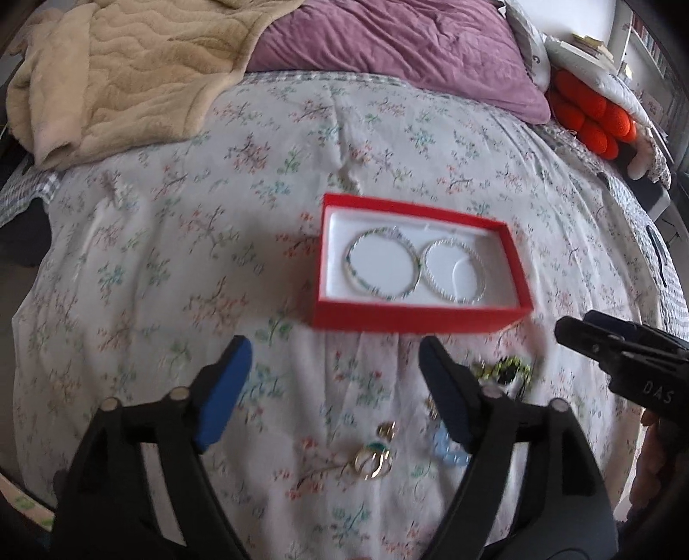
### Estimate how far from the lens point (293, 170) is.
Around 297mm.

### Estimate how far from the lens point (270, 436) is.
Around 157mm.

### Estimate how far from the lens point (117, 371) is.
Around 166mm.

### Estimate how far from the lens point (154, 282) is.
Around 212mm.

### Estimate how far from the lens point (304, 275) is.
Around 226mm.

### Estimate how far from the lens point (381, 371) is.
Around 193mm.

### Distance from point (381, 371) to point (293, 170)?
It comes to 238mm.

